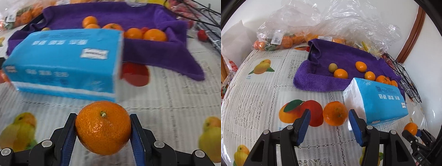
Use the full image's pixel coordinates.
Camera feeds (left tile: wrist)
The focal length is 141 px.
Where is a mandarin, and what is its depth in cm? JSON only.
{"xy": [103, 127], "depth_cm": 9.0}
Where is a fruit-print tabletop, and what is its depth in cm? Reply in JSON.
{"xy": [180, 109], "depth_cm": 15.4}
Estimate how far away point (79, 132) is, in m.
0.10
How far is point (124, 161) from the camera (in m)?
0.12
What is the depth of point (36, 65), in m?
0.14
